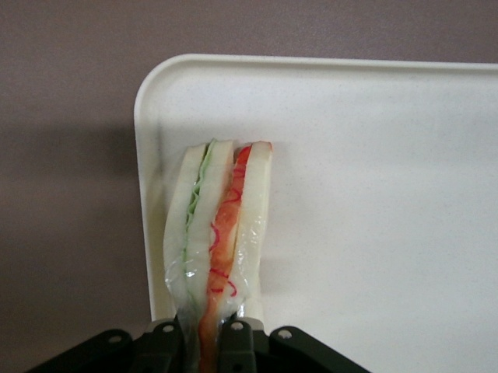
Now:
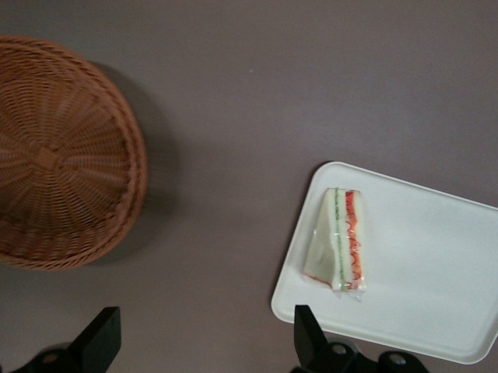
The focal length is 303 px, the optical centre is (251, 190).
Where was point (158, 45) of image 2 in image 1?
out of view
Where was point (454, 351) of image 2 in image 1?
out of view
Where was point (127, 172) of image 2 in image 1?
out of view
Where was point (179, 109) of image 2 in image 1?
out of view
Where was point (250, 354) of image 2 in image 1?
out of view
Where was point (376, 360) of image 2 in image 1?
on the gripper
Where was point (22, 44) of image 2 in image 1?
out of view
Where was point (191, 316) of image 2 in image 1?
out of view
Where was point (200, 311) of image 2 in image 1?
out of view
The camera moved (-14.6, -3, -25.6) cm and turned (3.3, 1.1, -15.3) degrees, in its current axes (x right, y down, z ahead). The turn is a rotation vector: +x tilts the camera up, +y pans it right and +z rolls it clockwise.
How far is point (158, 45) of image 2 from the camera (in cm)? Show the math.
Match in image 1: out of view, so can't triangulate
Estimated depth: about 39.7 cm
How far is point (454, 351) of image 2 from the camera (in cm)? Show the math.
Match in image 1: out of view, so can't triangulate
Estimated depth: about 50.4 cm
